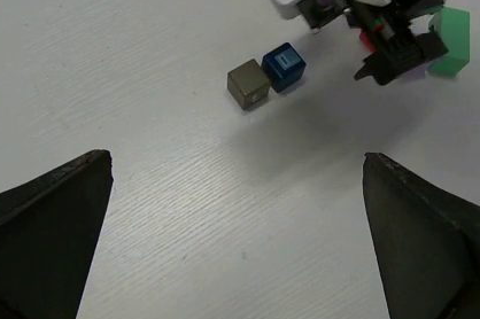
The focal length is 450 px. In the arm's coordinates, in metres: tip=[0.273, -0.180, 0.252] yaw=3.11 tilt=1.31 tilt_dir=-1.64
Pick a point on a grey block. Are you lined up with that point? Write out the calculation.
Grey block: at (248, 83)
Going straight down, the gripper lands at: (213, 253)
Gap right in the picture ~ 0.025 m
Gap up in the picture ~ 0.141 m
Picture right, in the arm's axes = (cos(yaw), sin(yaw)) = (cos(3.11), sin(3.11)) = (-1.000, 0.032)
Picture up, in the arm's axes = (-sin(yaw), cos(yaw)) = (-0.032, -1.000)
Move = gap right * picture right + gap up * picture up = 0.025 * (-1.000, 0.032) + 0.141 * (-0.032, -1.000) = (-0.030, -0.140) m
Target = tip + move = (0.273, -0.180) + (-0.030, -0.140) = (0.243, -0.320) m
Length of the move = sqrt((-0.030)**2 + (-0.140)**2) = 0.143 m
Lined up (within 0.02 m)? 0.143 >= 0.02, so no
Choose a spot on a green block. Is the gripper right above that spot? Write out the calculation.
Green block: at (449, 23)
Going straight down, the gripper lands at: (213, 253)
Gap right in the picture ~ 0.222 m
Gap up in the picture ~ 0.214 m
Picture right, in the arm's axes = (cos(yaw), sin(yaw)) = (cos(3.11), sin(3.11)) = (-1.000, 0.032)
Picture up, in the arm's axes = (-sin(yaw), cos(yaw)) = (-0.032, -1.000)
Move = gap right * picture right + gap up * picture up = 0.222 * (-1.000, 0.032) + 0.214 * (-0.032, -1.000) = (-0.229, -0.207) m
Target = tip + move = (0.273, -0.180) + (-0.229, -0.207) = (0.044, -0.387) m
Length of the move = sqrt((-0.229)**2 + (-0.207)**2) = 0.309 m
Lined up (within 0.02 m)? 0.309 >= 0.02, so no
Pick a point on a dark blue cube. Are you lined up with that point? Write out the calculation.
Dark blue cube: at (284, 65)
Going straight down, the gripper lands at: (213, 253)
Gap right in the picture ~ 0.057 m
Gap up in the picture ~ 0.159 m
Picture right, in the arm's axes = (cos(yaw), sin(yaw)) = (cos(3.11), sin(3.11)) = (-1.000, 0.032)
Picture up, in the arm's axes = (-sin(yaw), cos(yaw)) = (-0.032, -1.000)
Move = gap right * picture right + gap up * picture up = 0.057 * (-1.000, 0.032) + 0.159 * (-0.032, -1.000) = (-0.062, -0.157) m
Target = tip + move = (0.273, -0.180) + (-0.062, -0.157) = (0.211, -0.337) m
Length of the move = sqrt((-0.062)**2 + (-0.157)**2) = 0.169 m
Lined up (within 0.02 m)? 0.169 >= 0.02, so no
